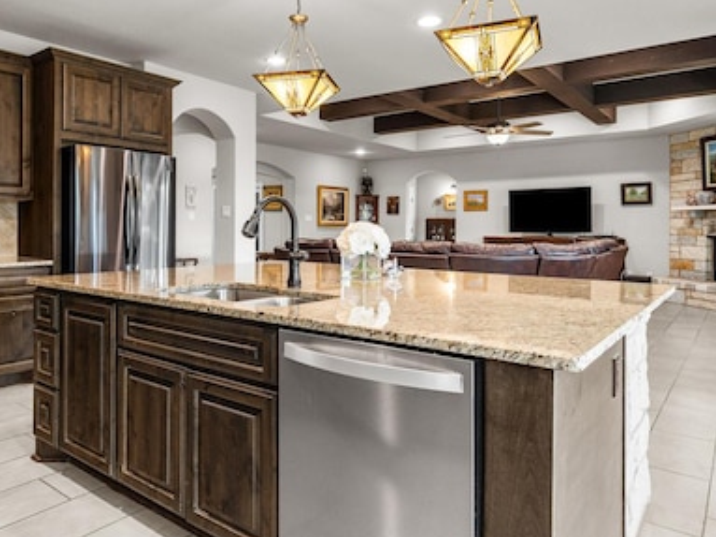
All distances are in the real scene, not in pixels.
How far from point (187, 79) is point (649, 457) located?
15.3 ft

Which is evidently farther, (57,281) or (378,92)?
(378,92)

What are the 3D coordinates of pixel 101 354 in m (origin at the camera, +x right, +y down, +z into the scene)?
(-1.02, 0.34, 2.23)

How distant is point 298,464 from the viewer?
1647mm

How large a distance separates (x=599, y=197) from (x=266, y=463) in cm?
936

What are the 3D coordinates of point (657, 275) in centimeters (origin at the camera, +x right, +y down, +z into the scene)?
(454, 8, 947)

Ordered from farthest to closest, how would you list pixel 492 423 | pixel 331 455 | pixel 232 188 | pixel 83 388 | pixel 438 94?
pixel 438 94 > pixel 232 188 > pixel 83 388 > pixel 331 455 > pixel 492 423

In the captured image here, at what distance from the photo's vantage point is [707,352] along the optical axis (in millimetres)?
5480

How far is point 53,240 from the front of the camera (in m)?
3.91

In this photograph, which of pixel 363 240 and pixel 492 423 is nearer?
pixel 492 423

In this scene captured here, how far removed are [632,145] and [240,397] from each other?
30.9 ft

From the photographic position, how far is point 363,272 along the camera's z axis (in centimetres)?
258

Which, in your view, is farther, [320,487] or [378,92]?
[378,92]

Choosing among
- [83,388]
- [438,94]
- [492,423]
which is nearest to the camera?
[492,423]

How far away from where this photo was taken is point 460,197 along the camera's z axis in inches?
444

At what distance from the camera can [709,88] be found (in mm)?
6671

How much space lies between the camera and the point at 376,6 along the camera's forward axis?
12.7ft

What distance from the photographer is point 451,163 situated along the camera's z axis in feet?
37.1

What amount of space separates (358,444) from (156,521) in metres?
1.16

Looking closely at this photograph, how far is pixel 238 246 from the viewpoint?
604cm

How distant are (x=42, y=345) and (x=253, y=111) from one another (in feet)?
13.6

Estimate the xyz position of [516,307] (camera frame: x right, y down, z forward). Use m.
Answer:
(0.48, 0.12, 1.87)

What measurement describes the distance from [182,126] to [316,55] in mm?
2403
